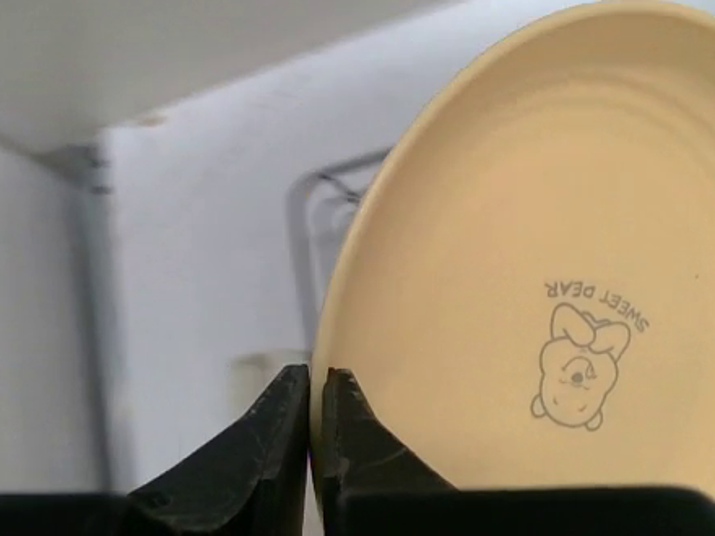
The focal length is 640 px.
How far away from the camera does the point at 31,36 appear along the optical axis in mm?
507

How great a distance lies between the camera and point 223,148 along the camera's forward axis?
1.942ft

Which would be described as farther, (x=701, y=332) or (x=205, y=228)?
(x=205, y=228)

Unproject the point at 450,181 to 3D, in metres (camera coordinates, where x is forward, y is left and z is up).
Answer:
(0.159, -0.023, 0.021)

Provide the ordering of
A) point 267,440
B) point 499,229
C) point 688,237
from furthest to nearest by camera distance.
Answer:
1. point 688,237
2. point 499,229
3. point 267,440

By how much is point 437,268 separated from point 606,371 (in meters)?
0.067

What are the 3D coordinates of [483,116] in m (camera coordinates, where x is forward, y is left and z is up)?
(0.160, -0.031, 0.037)

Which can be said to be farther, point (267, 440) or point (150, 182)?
point (150, 182)

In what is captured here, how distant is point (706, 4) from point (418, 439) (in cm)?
47.2

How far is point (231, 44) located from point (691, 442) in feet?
1.589

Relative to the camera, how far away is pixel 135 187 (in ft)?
2.017

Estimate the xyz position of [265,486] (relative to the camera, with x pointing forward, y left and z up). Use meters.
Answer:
(0.079, 0.012, -0.028)

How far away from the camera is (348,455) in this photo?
0.293 feet

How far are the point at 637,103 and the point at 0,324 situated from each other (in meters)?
0.619

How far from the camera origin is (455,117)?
154 millimetres

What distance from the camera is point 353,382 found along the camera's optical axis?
12.9 centimetres

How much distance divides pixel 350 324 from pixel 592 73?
0.094 meters

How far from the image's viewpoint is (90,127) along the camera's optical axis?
64.8 cm

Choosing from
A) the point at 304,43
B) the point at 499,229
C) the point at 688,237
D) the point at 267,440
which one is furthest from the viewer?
the point at 304,43

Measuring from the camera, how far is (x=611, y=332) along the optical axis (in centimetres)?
18.6

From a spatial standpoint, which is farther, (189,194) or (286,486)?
(189,194)

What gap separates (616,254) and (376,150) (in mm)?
376

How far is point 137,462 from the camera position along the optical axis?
562 mm
